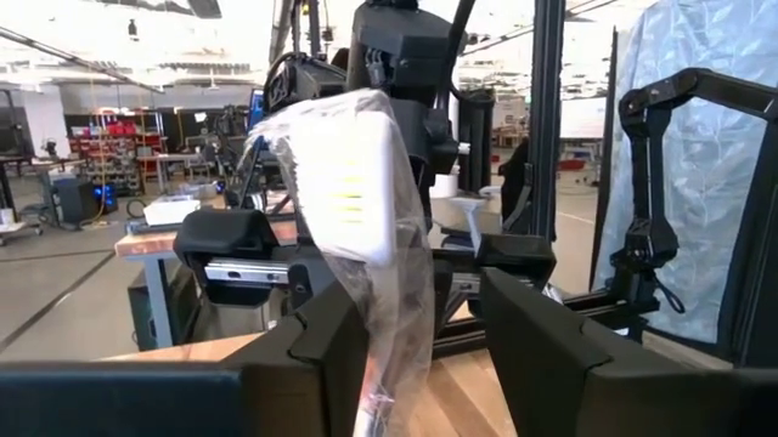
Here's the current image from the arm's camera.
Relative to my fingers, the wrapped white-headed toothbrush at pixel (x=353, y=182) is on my left.
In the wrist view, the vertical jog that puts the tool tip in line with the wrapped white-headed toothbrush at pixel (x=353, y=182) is 0.038 m up.
